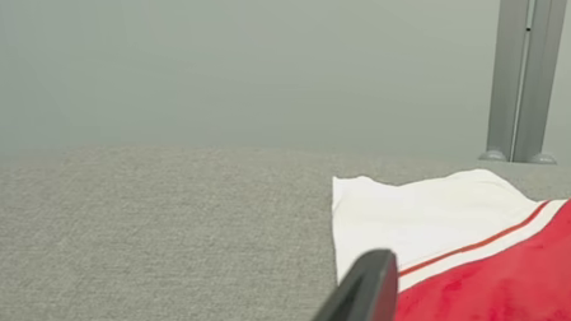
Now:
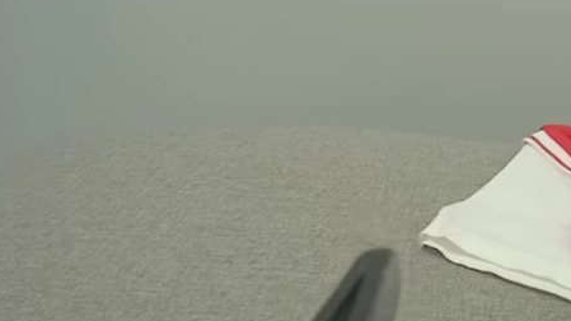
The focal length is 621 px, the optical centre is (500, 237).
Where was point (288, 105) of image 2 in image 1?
[190, 131]
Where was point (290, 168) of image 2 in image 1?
[186, 187]
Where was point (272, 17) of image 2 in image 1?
[170, 46]
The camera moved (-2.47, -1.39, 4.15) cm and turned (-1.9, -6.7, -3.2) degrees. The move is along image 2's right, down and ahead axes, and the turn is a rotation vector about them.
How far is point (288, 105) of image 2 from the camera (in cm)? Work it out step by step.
Same point in image 1: (190, 131)
Lens distortion: small
With the camera's turn undone = (190, 131) rotated by (1.9, 6.7, 3.2) degrees = (281, 101)
Parallax in x = 281 − 288 = -7 px, too small to triangulate
Estimated depth ≈ 73.9 cm
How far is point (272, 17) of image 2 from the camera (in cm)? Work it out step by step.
Same point in image 1: (170, 46)
Lens distortion: small
With the camera's turn undone = (170, 46) rotated by (1.9, 6.7, 3.2) degrees = (266, 18)
Parallax in x = 266 − 272 = -6 px, too small to triangulate
Estimated depth ≈ 68.3 cm
